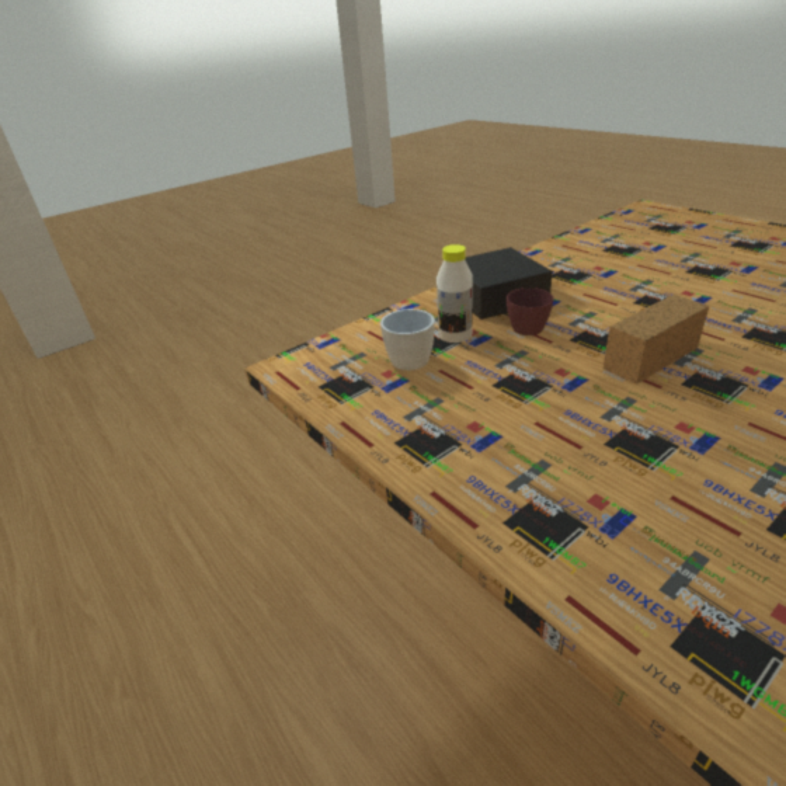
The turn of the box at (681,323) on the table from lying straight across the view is 35 degrees.
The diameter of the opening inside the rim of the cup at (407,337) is 6.5 cm.
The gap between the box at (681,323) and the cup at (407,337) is 21.6 cm.
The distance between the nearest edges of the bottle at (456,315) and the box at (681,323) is 18.8 cm.
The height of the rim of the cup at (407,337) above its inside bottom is 5.8 cm.
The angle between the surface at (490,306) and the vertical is 0 degrees.
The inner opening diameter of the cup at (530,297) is 6.2 cm.
